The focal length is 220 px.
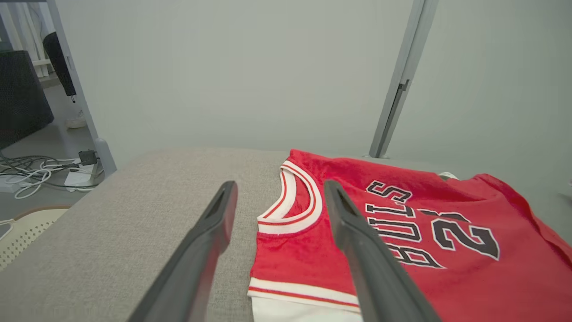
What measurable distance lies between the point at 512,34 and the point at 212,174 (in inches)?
35.13

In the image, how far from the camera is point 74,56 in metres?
0.602

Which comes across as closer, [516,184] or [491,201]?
[491,201]

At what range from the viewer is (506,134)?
0.741 m

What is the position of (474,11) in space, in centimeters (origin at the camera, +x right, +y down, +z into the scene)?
(52.2, -39.6, 57.1)

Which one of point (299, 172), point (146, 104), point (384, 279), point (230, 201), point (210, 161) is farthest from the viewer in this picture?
point (146, 104)

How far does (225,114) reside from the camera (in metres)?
0.710

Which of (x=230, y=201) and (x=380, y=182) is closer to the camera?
(x=230, y=201)

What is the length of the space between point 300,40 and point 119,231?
1.940 feet

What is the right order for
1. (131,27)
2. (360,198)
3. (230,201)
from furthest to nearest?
(131,27)
(360,198)
(230,201)

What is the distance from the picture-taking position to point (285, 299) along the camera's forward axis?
7.72 inches

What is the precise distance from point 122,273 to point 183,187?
149 millimetres

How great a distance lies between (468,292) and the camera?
0.694 feet

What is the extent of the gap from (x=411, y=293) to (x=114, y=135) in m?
0.920

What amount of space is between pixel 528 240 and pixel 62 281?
0.558m

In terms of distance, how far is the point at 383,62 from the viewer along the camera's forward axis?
0.641 m

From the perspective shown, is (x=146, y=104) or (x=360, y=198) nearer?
(x=360, y=198)

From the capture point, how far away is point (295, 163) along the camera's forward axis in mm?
381

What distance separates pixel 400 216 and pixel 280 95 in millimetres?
507

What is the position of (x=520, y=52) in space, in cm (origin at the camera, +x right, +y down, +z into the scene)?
(70.2, -30.8, 61.0)

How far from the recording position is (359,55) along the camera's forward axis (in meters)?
0.631

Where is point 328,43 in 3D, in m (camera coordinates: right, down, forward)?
(0.123, -0.315, 0.614)

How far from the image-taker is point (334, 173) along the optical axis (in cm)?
35.1
